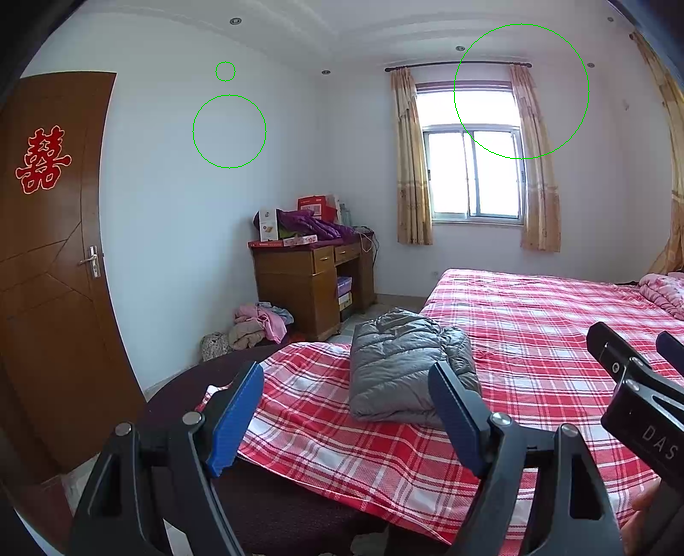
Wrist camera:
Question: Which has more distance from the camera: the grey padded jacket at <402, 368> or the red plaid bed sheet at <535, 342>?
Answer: the red plaid bed sheet

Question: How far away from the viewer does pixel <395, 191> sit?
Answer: approximately 2.556 m

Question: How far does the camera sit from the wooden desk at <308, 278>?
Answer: approximately 1.836 m

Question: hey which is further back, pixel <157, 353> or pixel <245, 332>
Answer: pixel <245, 332>

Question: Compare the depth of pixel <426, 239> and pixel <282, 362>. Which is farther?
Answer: pixel <426, 239>

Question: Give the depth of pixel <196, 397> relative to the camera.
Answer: approximately 0.497 m

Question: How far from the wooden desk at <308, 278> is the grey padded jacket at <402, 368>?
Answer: approximately 1.454 m

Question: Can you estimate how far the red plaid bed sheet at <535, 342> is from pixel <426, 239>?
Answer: approximately 1.958 m

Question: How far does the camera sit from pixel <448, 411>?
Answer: approximately 0.092 m

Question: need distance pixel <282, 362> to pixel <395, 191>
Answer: approximately 2.394 m

